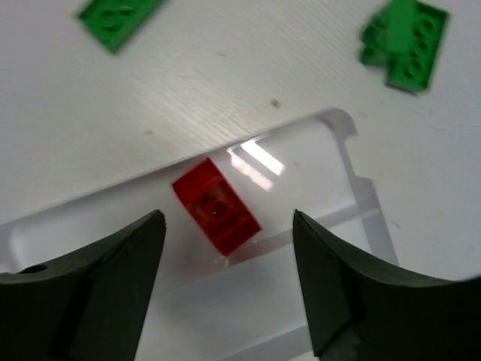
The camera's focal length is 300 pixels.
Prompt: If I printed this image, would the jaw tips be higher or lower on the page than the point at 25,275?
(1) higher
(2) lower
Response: 1

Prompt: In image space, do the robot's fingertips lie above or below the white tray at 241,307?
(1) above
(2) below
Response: 1

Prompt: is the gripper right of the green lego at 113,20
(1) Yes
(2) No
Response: 1

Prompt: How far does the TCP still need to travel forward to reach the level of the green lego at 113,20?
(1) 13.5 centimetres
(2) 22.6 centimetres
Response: 1

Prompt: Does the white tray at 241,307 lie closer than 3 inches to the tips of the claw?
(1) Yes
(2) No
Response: 2

